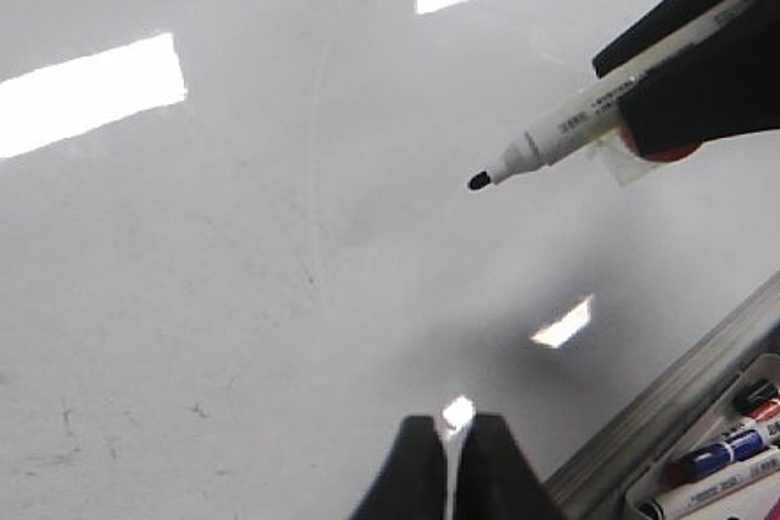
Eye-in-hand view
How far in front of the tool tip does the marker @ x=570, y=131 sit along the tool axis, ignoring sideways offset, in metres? approx. 0.161 m
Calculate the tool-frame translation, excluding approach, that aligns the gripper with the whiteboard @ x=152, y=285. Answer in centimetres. 9.1 cm to the left, 3.9 cm down
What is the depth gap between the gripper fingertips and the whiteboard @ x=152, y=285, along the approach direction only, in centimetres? approx. 15.2 cm
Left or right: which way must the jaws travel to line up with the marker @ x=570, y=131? right
